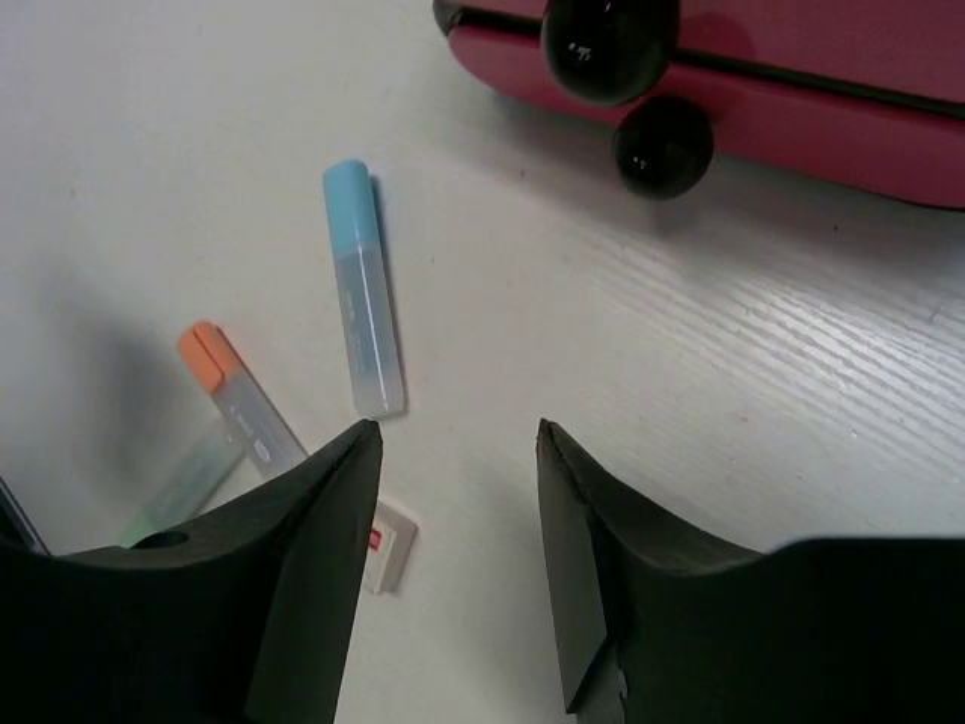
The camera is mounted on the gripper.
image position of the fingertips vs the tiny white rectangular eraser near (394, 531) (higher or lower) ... higher
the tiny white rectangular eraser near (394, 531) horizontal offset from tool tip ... 3.0 centimeters left
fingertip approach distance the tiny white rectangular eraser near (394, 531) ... 1.9 centimeters
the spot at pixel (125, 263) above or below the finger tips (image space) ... above
